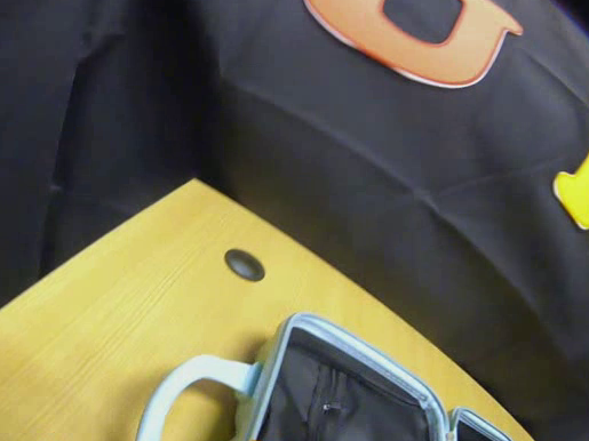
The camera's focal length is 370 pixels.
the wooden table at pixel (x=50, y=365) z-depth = 17.6 centimetres.
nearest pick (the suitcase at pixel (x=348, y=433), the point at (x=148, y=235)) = The suitcase at pixel (x=348, y=433).
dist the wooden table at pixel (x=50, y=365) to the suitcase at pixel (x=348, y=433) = 24.1 centimetres.
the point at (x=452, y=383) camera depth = 50.8 centimetres.
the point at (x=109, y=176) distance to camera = 51.8 centimetres.
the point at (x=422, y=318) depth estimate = 54.9 centimetres.
